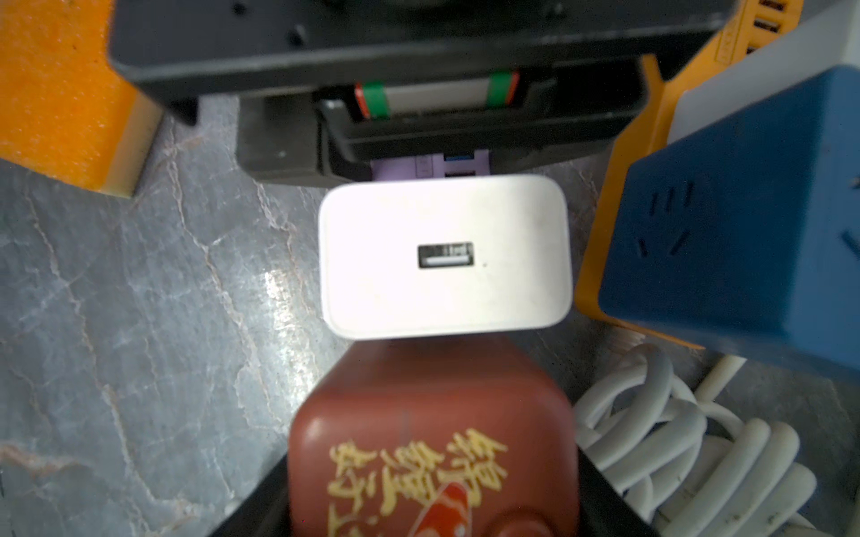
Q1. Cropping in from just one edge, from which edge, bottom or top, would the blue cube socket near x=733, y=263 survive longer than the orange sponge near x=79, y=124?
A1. top

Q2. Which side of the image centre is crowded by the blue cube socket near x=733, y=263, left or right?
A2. right

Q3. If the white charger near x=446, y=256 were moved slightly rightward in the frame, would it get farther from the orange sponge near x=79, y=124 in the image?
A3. yes

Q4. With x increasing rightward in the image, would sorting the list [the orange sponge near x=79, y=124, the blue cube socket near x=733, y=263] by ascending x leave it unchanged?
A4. yes

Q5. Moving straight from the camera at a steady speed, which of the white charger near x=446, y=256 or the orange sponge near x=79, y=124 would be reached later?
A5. the orange sponge

